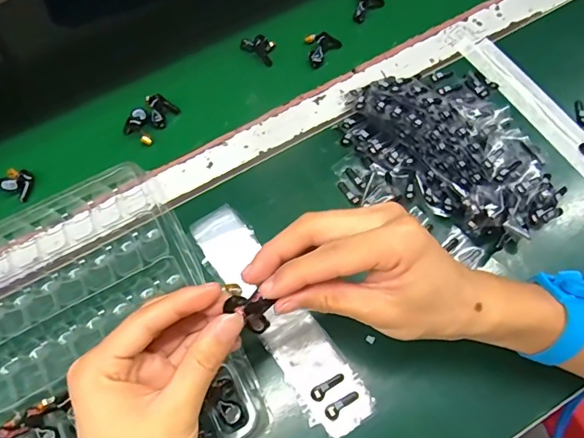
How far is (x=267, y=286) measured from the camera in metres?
0.25

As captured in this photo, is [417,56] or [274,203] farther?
[417,56]

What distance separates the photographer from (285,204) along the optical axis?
1.349 feet

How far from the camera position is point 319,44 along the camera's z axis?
0.47 meters

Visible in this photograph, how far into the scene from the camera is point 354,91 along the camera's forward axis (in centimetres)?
44.6

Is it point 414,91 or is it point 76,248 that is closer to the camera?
point 76,248

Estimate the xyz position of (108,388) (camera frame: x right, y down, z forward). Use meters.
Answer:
(-0.097, 0.089, 0.240)

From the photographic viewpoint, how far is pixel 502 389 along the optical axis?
13.70 inches

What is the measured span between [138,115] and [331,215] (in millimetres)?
270

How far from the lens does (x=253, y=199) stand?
1.366 feet

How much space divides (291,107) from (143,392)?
30.1 centimetres

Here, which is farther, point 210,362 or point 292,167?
point 292,167

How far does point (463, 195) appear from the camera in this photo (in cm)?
37.9

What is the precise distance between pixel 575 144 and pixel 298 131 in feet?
0.84

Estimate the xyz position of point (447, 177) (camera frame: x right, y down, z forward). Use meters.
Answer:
(0.132, -0.035, 0.387)

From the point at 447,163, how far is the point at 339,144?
101 millimetres

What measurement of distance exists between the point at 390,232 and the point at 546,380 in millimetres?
197

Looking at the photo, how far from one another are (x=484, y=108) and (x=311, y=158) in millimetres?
167

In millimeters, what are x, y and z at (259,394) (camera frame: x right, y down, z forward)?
(-25, 133, 348)

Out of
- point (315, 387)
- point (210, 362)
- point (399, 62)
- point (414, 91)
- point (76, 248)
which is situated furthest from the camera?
point (399, 62)

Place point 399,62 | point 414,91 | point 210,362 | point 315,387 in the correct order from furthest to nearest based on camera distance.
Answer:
point 399,62 → point 414,91 → point 315,387 → point 210,362

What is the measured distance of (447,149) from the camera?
1.280ft

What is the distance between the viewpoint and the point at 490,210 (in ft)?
1.18
